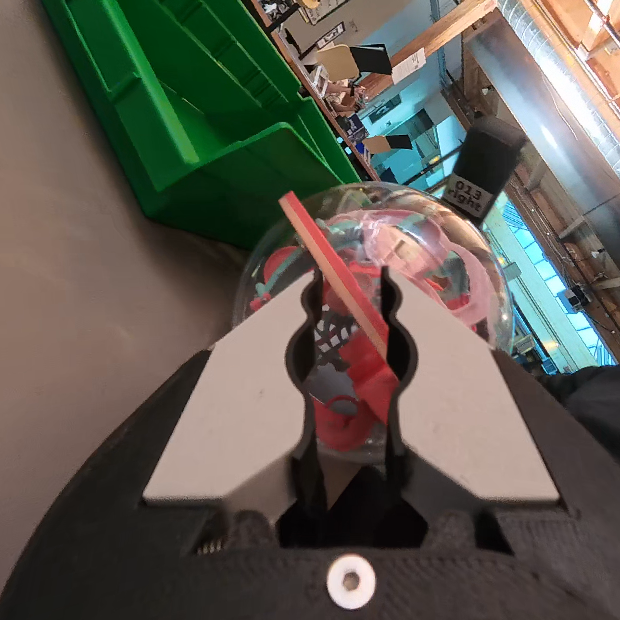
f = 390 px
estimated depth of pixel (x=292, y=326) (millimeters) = 102
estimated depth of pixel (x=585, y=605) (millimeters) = 43
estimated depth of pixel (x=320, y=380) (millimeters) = 158
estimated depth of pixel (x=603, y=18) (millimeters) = 2809
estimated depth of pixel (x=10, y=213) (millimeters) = 170
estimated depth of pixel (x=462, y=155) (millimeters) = 296
